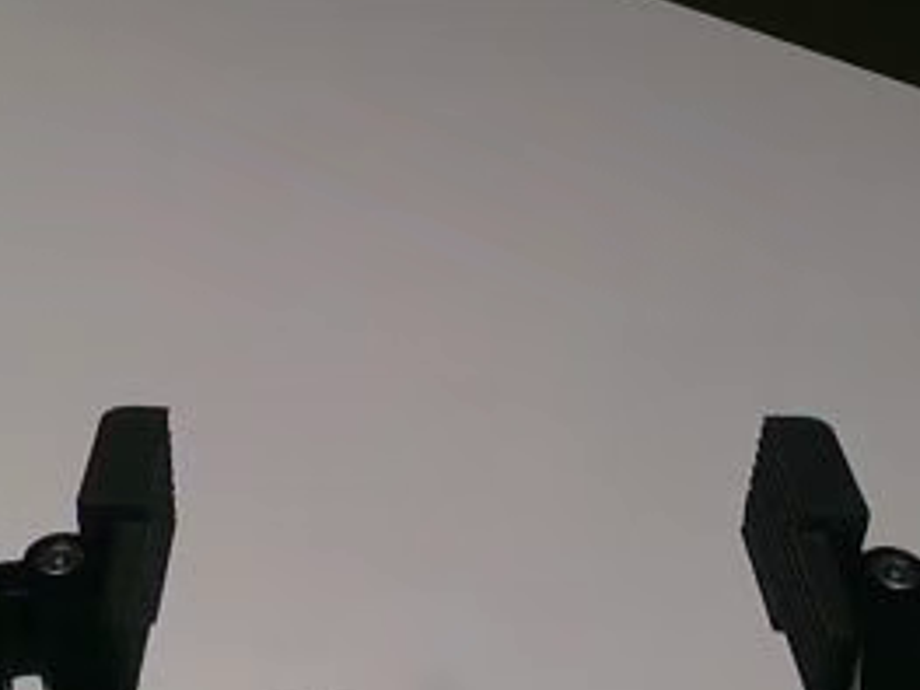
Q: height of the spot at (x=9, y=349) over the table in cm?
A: Its height is 0.0 centimeters.
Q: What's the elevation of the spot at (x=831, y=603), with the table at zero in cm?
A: Its height is 13.1 centimeters.
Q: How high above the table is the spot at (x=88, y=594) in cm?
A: It's 13.7 centimeters up.
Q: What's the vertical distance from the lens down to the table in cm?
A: The camera is at 26.4 centimeters.
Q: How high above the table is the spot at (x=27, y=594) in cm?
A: It's 13.9 centimeters up.
